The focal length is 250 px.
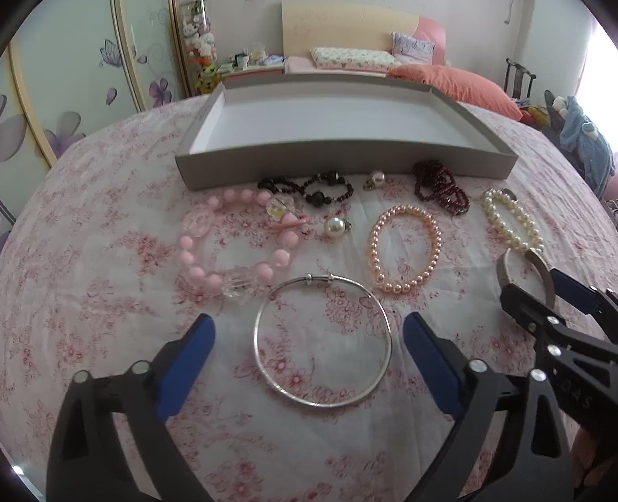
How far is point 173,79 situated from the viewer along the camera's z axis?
4.432 feet

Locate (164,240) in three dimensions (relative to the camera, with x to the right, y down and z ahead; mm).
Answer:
(-102, -7, 151)

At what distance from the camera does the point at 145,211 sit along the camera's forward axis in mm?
168

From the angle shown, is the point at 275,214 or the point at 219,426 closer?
the point at 219,426

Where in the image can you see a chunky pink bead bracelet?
[239, 198]

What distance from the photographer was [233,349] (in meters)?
0.112

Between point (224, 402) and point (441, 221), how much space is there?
180 mm

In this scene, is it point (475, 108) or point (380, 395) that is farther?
point (475, 108)

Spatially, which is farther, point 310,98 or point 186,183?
point 310,98

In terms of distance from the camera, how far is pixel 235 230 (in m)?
0.155

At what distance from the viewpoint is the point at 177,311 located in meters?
0.122

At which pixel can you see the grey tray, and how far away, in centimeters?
[343, 162], 17.5 centimeters

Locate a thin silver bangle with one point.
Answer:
(323, 278)

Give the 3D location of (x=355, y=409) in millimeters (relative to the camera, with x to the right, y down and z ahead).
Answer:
(21, 74, 95)

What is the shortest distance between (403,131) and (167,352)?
0.285 meters

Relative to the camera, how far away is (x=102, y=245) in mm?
148

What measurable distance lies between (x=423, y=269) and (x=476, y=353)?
6.2 centimetres

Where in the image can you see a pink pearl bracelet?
[403, 209]

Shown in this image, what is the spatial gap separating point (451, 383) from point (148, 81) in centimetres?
182.9

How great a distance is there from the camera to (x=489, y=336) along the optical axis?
0.111 m

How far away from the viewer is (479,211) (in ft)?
0.558
